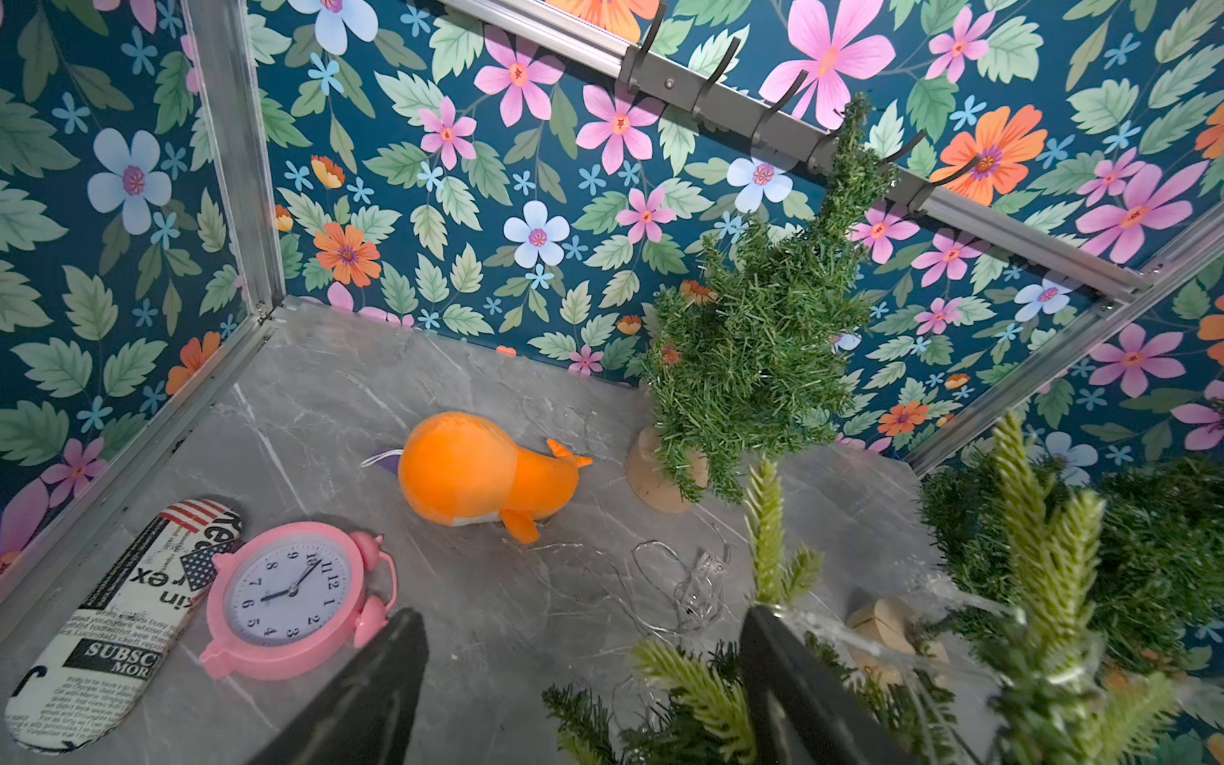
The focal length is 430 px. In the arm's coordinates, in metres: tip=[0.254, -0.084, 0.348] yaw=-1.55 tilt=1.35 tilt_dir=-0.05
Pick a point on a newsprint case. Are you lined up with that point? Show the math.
Newsprint case: at (113, 630)
Going straight down, the gripper lands: below the image
Offset right in the image ≈ -0.240 m
Offset up in the image ≈ 0.082 m
Image right, in the arm's axes = (cos(yaw), sin(yaw)) = (cos(-1.55), sin(-1.55)) = (0.021, -1.000)
Image up, in the arm's axes = (-sin(yaw), cos(yaw)) = (1.000, 0.021)
Move = offset right × image right + offset up × image up = -0.240 × (0.021, -1.000) + 0.082 × (1.000, 0.021) = (0.077, 0.242) m
Target = tip + move = (0.254, -0.084) + (0.077, 0.242) = (0.331, 0.158) m
Distance to move = √(0.077² + 0.242²) = 0.254 m
Lined up (within 0.02 m)? 0.254 ≥ 0.02, so no
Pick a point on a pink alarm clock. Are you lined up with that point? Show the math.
Pink alarm clock: at (291, 596)
Going straight down, the gripper lands: below the image
Offset right in the image ≈ -0.147 m
Offset up in the image ≈ 0.120 m
Image right, in the arm's axes = (cos(yaw), sin(yaw)) = (cos(-1.55), sin(-1.55)) = (0.021, -1.000)
Image up, in the arm's axes = (-sin(yaw), cos(yaw)) = (1.000, 0.021)
Move = offset right × image right + offset up × image up = -0.147 × (0.021, -1.000) + 0.120 × (1.000, 0.021) = (0.117, 0.150) m
Target = tip + move = (0.254, -0.084) + (0.117, 0.150) = (0.371, 0.066) m
Distance to move = √(0.117² + 0.150²) = 0.190 m
Lined up (within 0.02 m)? 0.190 ≥ 0.02, so no
